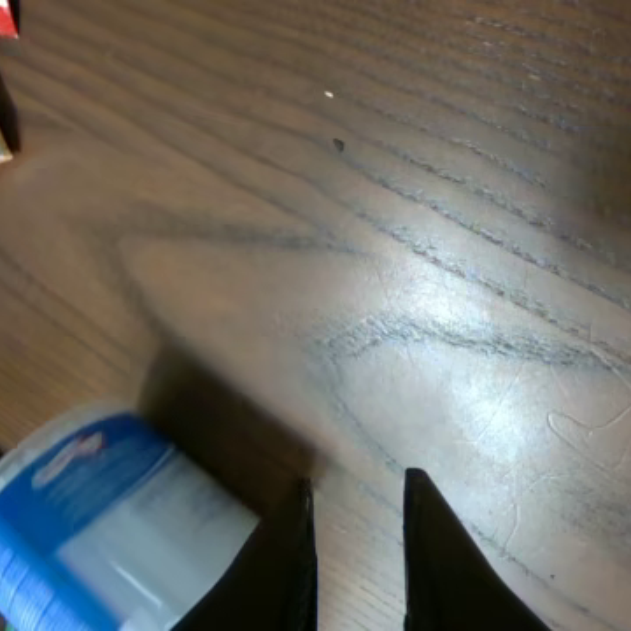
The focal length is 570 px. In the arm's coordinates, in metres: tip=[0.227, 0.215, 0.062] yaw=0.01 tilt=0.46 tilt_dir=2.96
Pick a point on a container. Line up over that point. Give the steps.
Container: pixel (93, 516)
Spot straight below the gripper: (469, 354)
Offset right in the picture ≈ -0.110 m
Offset up in the picture ≈ -0.063 m
Picture right, in the arm's axes = (cos(yaw), sin(yaw)) = (cos(0.01), sin(0.01)) = (1.000, 0.010)
Picture up, in the arm's axes = (-sin(yaw), cos(yaw)) = (-0.010, 1.000)
Move = offset right × picture right + offset up × picture up = -0.110 × (1.000, 0.010) + (-0.063) × (-0.010, 1.000) = (-0.109, -0.064) m
Goal = tip + move = (0.227, 0.215) + (-0.109, -0.064) = (0.118, 0.151) m
Length of the move = √((-0.109)² + (-0.064)²) = 0.126 m
Lined up to begin with (within 0.02 m)? 0.126 ≥ 0.02, so no
